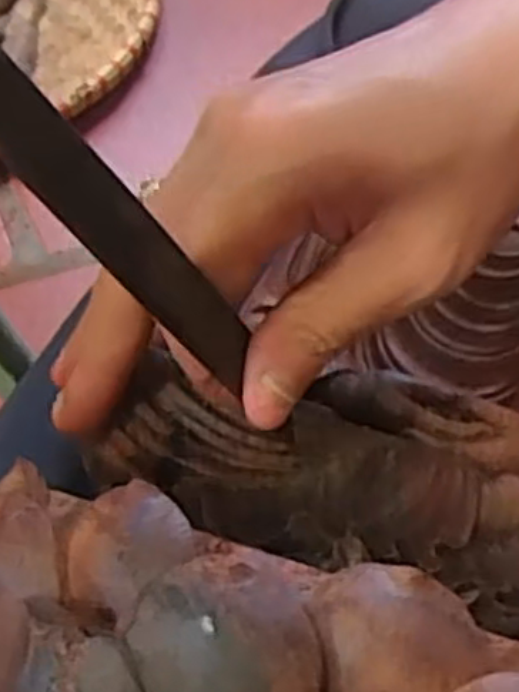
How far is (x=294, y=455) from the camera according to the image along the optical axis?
251 millimetres

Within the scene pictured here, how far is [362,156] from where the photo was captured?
205mm

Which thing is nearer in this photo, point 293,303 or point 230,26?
point 293,303

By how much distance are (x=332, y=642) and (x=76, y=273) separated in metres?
0.44

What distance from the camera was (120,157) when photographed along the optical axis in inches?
25.56

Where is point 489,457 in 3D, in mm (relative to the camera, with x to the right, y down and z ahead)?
(66, 32, 272)

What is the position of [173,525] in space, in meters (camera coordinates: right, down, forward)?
(-0.017, 0.036, 0.188)

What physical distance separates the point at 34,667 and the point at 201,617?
3.5 centimetres

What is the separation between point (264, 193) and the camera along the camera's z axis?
0.20 metres

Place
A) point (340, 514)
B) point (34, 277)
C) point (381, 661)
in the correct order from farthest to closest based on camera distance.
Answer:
point (34, 277) → point (340, 514) → point (381, 661)

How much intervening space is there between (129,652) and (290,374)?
0.260ft

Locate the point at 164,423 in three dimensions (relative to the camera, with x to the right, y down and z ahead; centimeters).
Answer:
(-2.5, 2.1, 25.1)

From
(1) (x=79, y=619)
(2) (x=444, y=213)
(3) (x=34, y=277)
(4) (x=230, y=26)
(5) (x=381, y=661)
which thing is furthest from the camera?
(4) (x=230, y=26)

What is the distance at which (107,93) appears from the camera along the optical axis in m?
0.67

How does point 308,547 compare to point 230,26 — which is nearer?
point 308,547

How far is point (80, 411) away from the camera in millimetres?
246

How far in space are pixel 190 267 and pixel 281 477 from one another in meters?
0.07

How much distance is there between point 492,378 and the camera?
1.017ft

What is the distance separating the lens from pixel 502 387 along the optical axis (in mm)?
309

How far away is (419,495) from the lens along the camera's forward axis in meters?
0.26

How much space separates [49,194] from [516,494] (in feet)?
0.54

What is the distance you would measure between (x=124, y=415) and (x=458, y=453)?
96 millimetres

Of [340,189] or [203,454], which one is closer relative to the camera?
[340,189]
